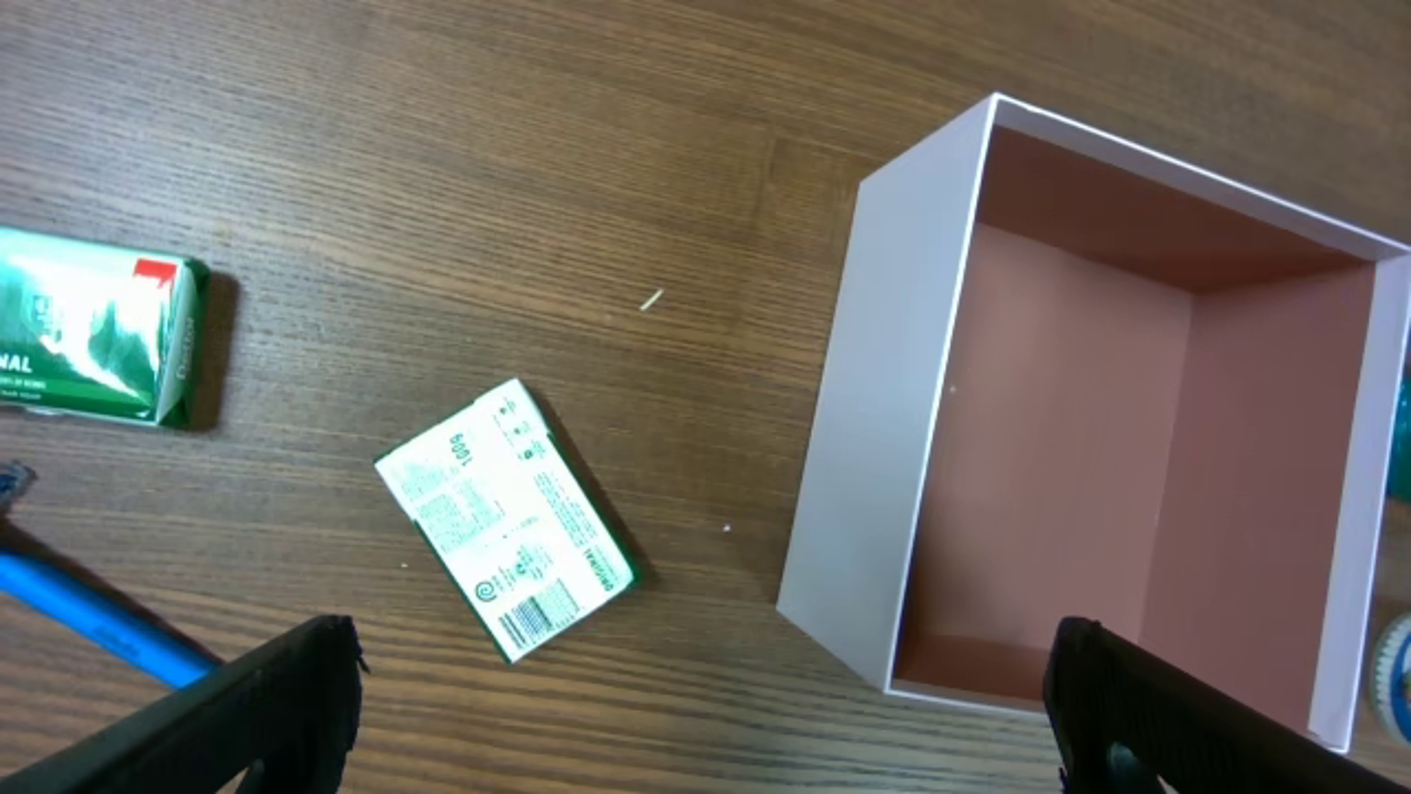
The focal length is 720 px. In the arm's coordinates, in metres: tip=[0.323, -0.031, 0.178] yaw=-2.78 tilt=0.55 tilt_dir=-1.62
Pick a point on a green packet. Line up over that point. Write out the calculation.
Green packet: pixel (100, 301)
Spot straight below the gripper: (594, 511)
Offset right in the picture ~ -0.154 m
Offset up in the picture ~ 0.068 m
Picture right, in the arm's axes = (cos(yaw), sin(yaw)) = (cos(-2.78), sin(-2.78)) = (-0.935, -0.354)
Picture up, in the arm's axes = (-sin(yaw), cos(yaw)) = (0.354, -0.935)
Move = offset right * picture right + offset up * picture up = -0.154 * (-0.935, -0.354) + 0.068 * (0.354, -0.935) = (0.168, -0.009) m
Goal = tip + move = (0.323, -0.031) + (0.168, -0.009) = (0.491, -0.040) m
Distance to move = sqrt(0.168**2 + (-0.009)**2) = 0.168 m
Lined up before the move (within 0.02 m)? 0.168 >= 0.02, so no
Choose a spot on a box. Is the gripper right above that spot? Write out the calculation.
Box: pixel (1099, 444)
Spot straight below the gripper: (594, 511)
Offset right in the picture ~ 0.241 m
Offset up in the picture ~ 0.023 m
Picture right, in the arm's axes = (cos(yaw), sin(yaw)) = (cos(-2.78), sin(-2.78)) = (-0.935, -0.354)
Picture up, in the arm's axes = (-sin(yaw), cos(yaw)) = (0.354, -0.935)
Move = offset right * picture right + offset up * picture up = 0.241 * (-0.935, -0.354) + 0.023 * (0.354, -0.935) = (-0.217, -0.107) m
Goal = tip + move = (0.323, -0.031) + (-0.217, -0.107) = (0.106, -0.138) m
Distance to move = sqrt((-0.217)**2 + (-0.107)**2) = 0.242 m
Lined up (within 0.02 m)? 0.242 >= 0.02, so no
